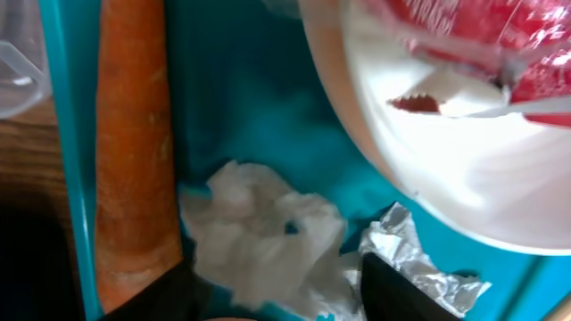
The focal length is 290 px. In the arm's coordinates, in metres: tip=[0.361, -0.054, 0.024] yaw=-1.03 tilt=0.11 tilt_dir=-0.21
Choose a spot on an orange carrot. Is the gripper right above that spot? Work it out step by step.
Orange carrot: pixel (137, 232)
Going straight down, the gripper lands at: (282, 256)
Gap right in the image ≈ -0.045 m
Gap up in the image ≈ 0.012 m
Image right, in the arm's axes = (cos(yaw), sin(yaw)) = (cos(-1.03), sin(-1.03)) = (0.515, -0.857)
Image up, in the arm's axes = (-sin(yaw), cos(yaw)) = (0.857, 0.515)
Move = gap right × image right + gap up × image up = -0.045 × (0.515, -0.857) + 0.012 × (0.857, 0.515) = (-0.013, 0.045) m
New position = tip + move = (0.361, -0.054) + (-0.013, 0.045) = (0.348, -0.009) m
Distance to move = √((-0.013)² + 0.045²) = 0.047 m
Lined up (within 0.02 m)? 0.047 ≥ 0.02, so no
